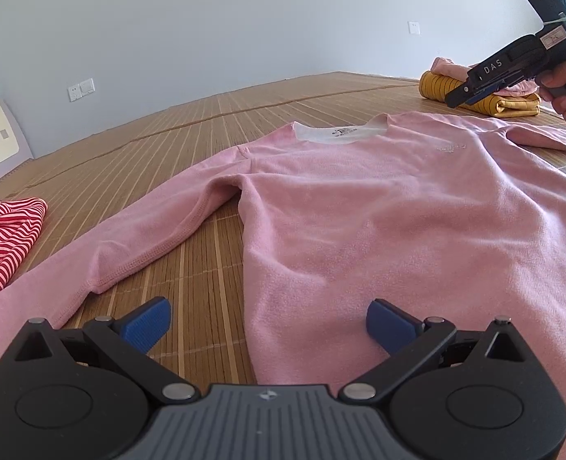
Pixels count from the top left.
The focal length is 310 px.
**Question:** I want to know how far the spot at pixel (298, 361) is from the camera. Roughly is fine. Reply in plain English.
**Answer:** The spot at pixel (298, 361) lies at roughly 13 centimeters from the camera.

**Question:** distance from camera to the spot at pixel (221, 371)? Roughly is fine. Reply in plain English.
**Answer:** The depth of the spot at pixel (221, 371) is 14 centimeters.

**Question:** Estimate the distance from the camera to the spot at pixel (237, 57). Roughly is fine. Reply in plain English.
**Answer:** In camera coordinates, the spot at pixel (237, 57) has a depth of 152 centimeters.

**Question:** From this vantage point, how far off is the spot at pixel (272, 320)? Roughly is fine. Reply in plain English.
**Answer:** The spot at pixel (272, 320) lies at roughly 15 centimeters from the camera.

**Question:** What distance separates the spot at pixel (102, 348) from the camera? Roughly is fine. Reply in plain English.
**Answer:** The image puts the spot at pixel (102, 348) at a depth of 7 centimeters.

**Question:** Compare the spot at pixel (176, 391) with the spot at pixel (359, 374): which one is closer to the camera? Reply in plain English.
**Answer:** Comparing how far the spot at pixel (176, 391) and the spot at pixel (359, 374) are from the camera, the nearer is the spot at pixel (176, 391).

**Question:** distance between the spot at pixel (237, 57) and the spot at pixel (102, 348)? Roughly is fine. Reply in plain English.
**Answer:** The straight-line distance between the spot at pixel (237, 57) and the spot at pixel (102, 348) is 177 centimeters.

